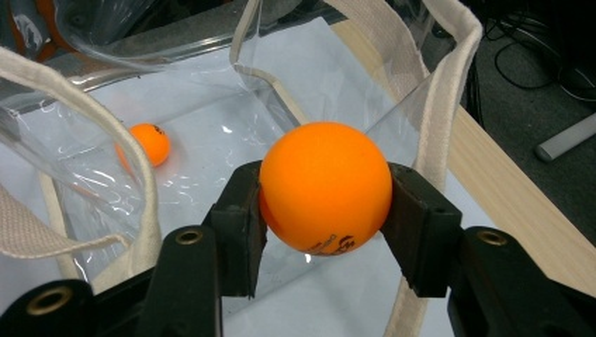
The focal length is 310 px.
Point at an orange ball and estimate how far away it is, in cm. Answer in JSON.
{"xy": [325, 173], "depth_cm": 7.8}
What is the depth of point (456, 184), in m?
0.32
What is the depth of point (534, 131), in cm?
119.2
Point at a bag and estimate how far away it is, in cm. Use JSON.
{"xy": [227, 97], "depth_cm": 33.7}
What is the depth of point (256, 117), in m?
0.33
